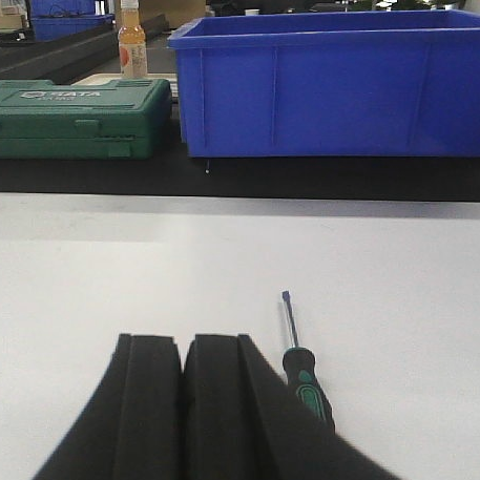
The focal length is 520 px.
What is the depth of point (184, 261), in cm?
58.6
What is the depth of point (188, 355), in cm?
10.7
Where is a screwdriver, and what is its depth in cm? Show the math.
Position in the image: (297, 359)
Opposite edges: (283, 368), (314, 358)
Apparent size = √((314 - 283)² + (368 - 358)²) = 33 px
Physical size ≈ 2.6 cm
Distance from the camera = focal length × physical size / apparent size = 520 × 2.6 / 33 = 41.0 cm
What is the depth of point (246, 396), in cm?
9.3
